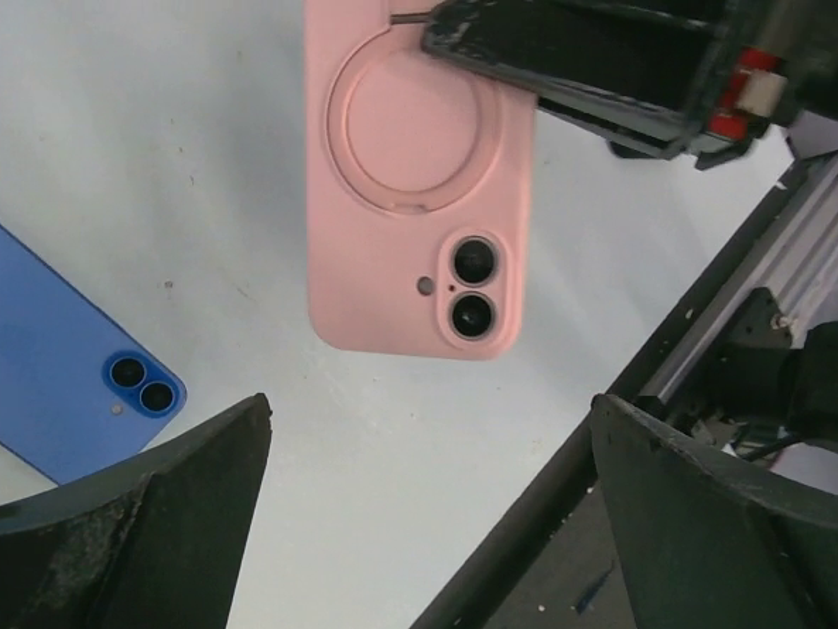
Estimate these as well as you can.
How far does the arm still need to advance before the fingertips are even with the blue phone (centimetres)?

6.4

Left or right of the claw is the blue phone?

left

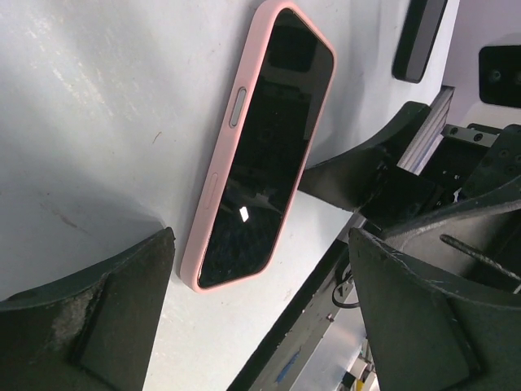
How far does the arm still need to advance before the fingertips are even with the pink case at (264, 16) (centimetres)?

6.9

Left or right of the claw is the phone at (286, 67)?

right

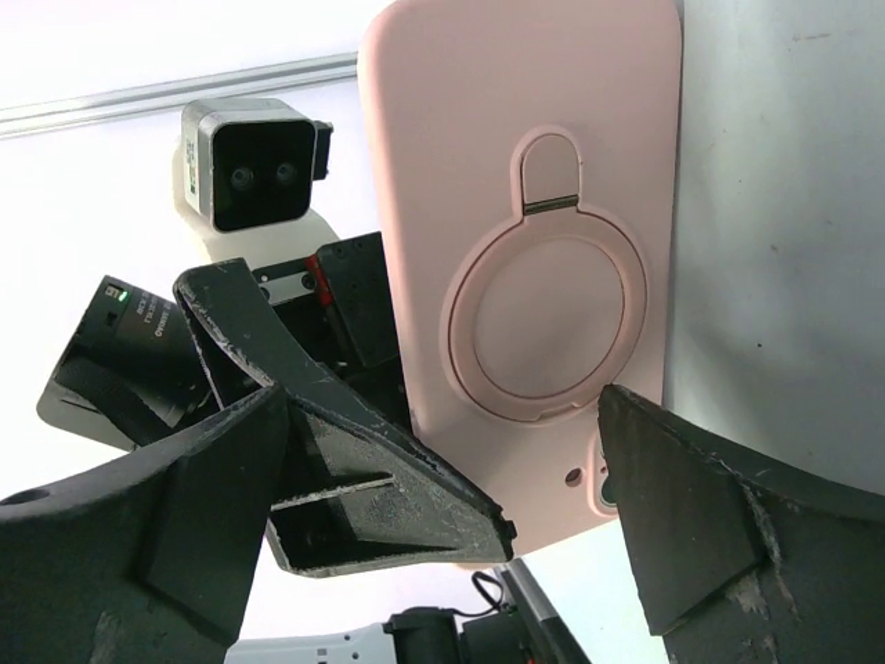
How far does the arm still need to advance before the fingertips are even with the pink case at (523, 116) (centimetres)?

3.0

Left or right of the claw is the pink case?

right

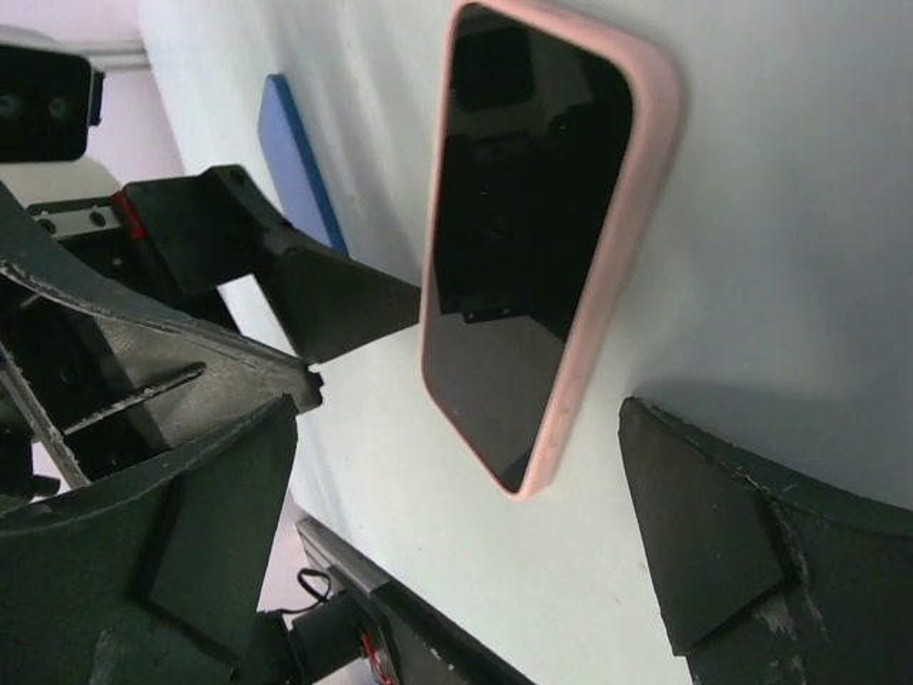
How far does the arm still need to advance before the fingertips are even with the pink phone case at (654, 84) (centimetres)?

2.6

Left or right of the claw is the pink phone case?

right

